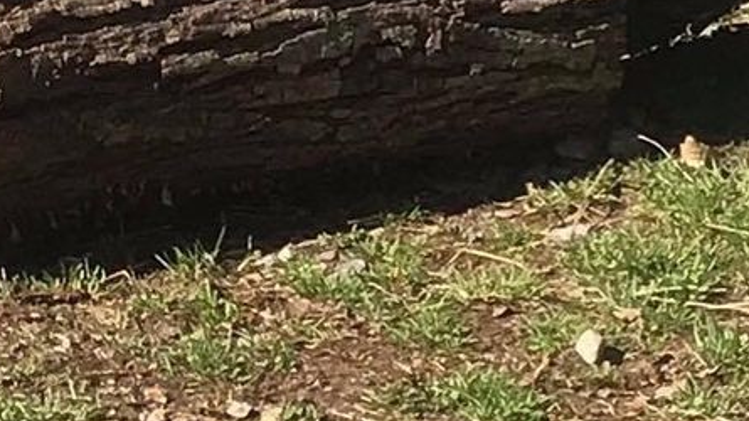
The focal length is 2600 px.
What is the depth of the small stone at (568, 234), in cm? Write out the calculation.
Edge pixels: (545, 238), (591, 227)
Actual size ≈ 7.5 cm
Apparent size = √((591 − 545)² + (238 − 227)²) = 47 px
Distance from the camera = focal length × actual size ÷ apparent size = 2600 × 7.5 ÷ 47 = 414.9 cm
